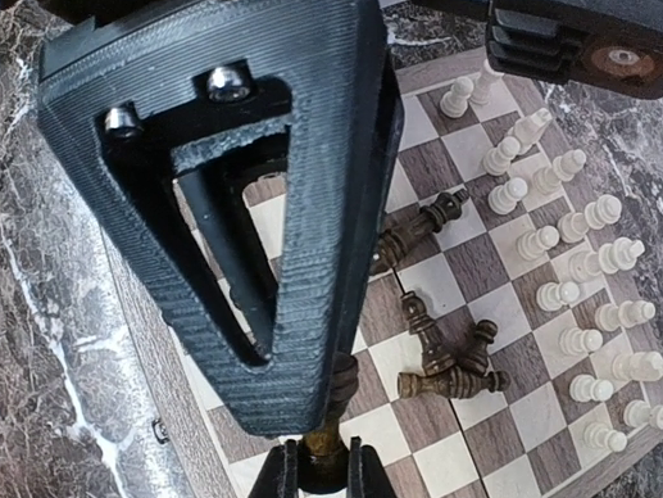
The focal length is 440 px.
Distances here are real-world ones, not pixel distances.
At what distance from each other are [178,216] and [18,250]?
24.6 centimetres

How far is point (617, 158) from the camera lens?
10.95 inches

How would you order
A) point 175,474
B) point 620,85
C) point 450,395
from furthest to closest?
point 175,474 > point 450,395 > point 620,85

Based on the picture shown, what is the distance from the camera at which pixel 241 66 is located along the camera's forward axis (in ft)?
0.21

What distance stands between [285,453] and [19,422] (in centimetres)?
24.8

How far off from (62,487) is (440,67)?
361mm

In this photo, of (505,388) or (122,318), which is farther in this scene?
(122,318)

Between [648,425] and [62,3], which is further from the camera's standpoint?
[648,425]

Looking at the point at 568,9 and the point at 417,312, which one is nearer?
the point at 568,9

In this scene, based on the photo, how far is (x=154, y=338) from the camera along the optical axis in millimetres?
217

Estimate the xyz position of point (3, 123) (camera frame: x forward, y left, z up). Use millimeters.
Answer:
(266, 255, 96)

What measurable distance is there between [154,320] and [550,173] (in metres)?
0.23

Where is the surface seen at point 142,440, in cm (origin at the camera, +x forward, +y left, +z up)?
(22.6, 11.0, -11.4)

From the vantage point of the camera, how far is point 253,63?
2.45 inches

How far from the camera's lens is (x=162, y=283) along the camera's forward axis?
3.03 inches

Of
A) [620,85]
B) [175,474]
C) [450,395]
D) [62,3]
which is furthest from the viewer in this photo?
[175,474]

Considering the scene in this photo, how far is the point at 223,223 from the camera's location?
9.0 centimetres

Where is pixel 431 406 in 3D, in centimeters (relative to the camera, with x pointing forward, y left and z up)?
(21.4, -5.2, -8.1)

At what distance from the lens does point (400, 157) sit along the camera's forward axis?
242 millimetres

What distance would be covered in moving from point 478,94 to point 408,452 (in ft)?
0.68

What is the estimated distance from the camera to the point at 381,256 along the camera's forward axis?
21.3cm

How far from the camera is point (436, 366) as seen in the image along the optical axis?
0.671ft

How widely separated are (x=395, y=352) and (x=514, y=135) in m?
0.14
